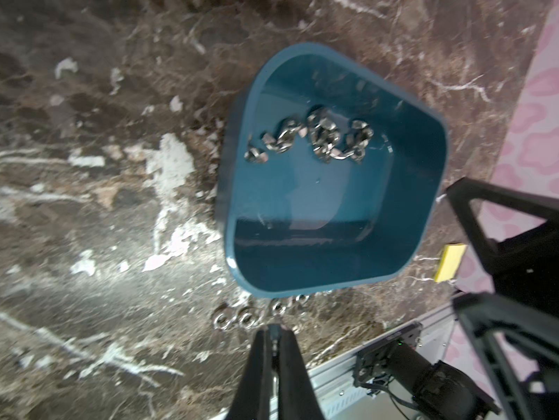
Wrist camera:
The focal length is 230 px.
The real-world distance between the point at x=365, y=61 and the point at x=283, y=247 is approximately 20 centimeters.
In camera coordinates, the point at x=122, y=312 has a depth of 19 centimeters.
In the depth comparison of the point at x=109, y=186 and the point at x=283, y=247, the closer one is the point at x=109, y=186.
